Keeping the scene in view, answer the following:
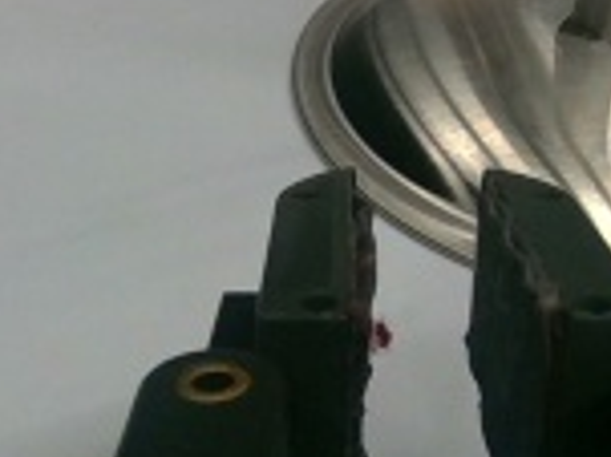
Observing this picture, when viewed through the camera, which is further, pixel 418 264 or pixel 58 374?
pixel 418 264

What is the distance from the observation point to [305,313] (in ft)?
0.250

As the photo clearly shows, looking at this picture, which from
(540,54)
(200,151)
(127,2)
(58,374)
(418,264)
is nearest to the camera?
(58,374)

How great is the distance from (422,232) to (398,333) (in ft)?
0.085

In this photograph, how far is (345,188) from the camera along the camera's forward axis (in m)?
0.098

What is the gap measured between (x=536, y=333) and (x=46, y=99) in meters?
0.158

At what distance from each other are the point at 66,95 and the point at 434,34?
3.64 inches

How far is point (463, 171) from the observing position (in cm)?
18.9

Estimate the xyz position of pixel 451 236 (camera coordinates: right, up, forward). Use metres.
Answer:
(0.030, -0.002, 0.177)

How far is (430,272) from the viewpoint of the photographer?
0.568ft

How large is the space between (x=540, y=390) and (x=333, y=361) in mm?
18

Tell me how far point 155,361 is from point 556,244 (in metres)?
0.089

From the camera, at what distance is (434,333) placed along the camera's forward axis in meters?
0.162

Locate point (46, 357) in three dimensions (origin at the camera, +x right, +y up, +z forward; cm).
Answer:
(-4.5, -2.2, 15.4)

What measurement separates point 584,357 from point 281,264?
0.095ft

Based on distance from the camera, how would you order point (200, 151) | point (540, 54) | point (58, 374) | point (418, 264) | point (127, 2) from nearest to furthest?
point (58, 374) → point (418, 264) → point (200, 151) → point (540, 54) → point (127, 2)

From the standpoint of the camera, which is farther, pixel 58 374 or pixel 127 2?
pixel 127 2

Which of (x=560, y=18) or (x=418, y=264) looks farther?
(x=560, y=18)

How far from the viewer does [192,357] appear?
0.076 meters

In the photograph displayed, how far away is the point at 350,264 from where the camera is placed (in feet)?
0.275

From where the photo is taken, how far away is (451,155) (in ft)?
0.633

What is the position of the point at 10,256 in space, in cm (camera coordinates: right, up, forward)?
(-5.7, -0.5, 17.1)

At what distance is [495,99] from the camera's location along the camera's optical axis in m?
0.205
